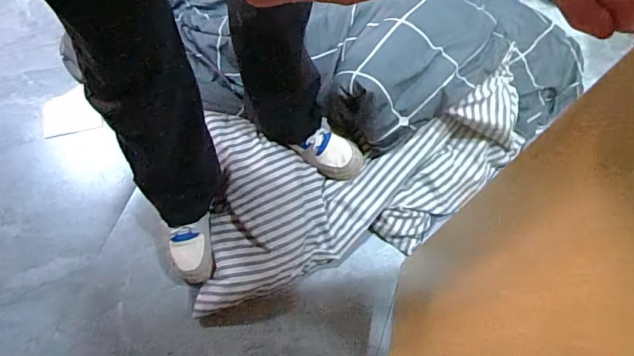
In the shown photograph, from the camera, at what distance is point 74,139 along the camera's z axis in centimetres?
100.9

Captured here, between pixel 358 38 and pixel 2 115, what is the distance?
79.1 cm

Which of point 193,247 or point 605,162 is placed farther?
point 193,247

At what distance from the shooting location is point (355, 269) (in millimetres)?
949

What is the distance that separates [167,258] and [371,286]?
16.37 inches

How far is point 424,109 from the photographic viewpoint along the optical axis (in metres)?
0.889

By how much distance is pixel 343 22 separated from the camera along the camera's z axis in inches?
36.36

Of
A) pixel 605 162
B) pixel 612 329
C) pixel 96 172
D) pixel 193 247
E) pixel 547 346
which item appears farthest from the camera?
pixel 96 172

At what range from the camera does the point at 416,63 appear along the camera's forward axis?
87.3 centimetres

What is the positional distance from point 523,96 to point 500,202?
27.32 inches

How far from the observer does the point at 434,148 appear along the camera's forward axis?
966mm

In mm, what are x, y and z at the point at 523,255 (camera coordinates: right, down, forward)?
(162, 61, 361)

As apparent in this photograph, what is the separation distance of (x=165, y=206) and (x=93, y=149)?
268 mm

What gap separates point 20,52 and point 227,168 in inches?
23.52

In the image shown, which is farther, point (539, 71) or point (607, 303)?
point (539, 71)

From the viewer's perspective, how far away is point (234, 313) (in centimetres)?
88.7

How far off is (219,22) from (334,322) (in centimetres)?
67.0

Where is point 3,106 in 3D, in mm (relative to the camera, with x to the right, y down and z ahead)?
(-691, -157, 1010)

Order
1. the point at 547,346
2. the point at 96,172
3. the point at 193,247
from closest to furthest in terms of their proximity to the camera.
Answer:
the point at 547,346, the point at 193,247, the point at 96,172

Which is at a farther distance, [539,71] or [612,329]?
[539,71]

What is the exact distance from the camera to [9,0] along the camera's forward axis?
42.76 inches

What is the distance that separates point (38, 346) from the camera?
860 mm

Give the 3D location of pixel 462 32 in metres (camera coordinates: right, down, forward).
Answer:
(0.287, -0.287, 0.906)
